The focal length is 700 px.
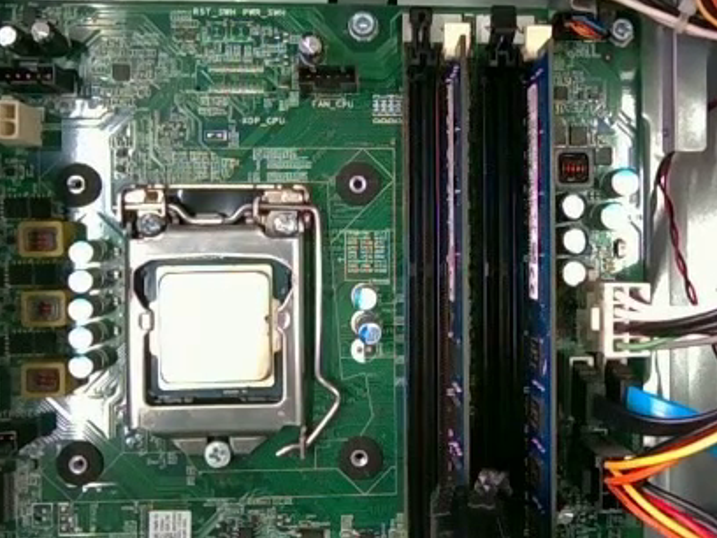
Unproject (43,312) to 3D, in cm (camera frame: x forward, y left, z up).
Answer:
(18.7, 8.1, -1.1)

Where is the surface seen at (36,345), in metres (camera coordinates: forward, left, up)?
(0.194, 0.085, -0.020)

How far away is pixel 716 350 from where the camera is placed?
202 mm

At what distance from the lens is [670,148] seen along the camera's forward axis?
7.70 inches

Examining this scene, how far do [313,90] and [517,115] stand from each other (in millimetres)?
55

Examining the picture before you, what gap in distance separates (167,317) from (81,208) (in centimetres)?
3.8

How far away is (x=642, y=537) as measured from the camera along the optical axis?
19.2cm

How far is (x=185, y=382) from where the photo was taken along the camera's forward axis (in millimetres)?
189

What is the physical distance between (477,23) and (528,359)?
93mm

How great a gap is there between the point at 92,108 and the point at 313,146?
0.060 m

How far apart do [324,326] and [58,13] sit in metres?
0.110

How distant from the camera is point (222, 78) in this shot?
19.1 centimetres

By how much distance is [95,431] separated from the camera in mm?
195

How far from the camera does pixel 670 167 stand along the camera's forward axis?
199 millimetres

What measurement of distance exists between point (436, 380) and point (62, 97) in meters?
0.126

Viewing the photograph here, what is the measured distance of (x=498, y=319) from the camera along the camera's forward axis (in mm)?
187

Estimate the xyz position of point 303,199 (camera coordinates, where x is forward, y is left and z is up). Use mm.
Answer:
(189, 15, 19)

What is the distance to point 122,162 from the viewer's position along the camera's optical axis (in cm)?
19.2
